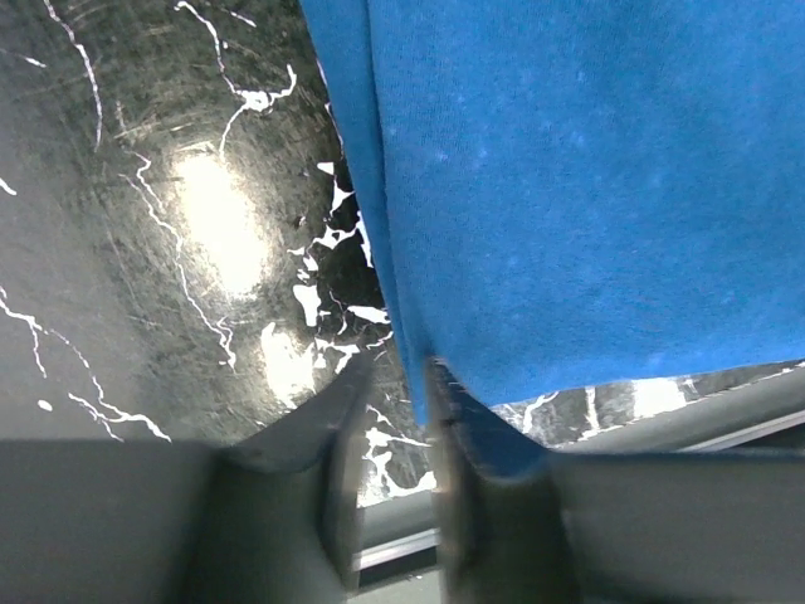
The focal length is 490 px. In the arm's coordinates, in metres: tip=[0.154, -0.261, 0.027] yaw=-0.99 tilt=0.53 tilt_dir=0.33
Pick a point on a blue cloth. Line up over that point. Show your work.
Blue cloth: at (576, 170)
Where the gripper would land: (394, 356)
Offset right in the picture: about 0.050 m
Offset up in the picture: about 0.058 m
Picture right, in the arm's axes = (cos(yaw), sin(yaw)) = (cos(-0.99), sin(-0.99)) = (0.549, -0.836)
Picture up, in the arm's axes = (-sin(yaw), cos(yaw)) = (0.836, 0.549)
Move = offset right * picture right + offset up * picture up = 0.050 * (0.549, -0.836) + 0.058 * (0.836, 0.549) = (0.076, -0.010) m
Target = tip + move = (0.154, -0.261) + (0.076, -0.010) = (0.230, -0.271) m
Length of the move = sqrt(0.076^2 + (-0.010)^2) = 0.077 m
Already lined up (within 0.02 m)? 0.077 >= 0.02, so no
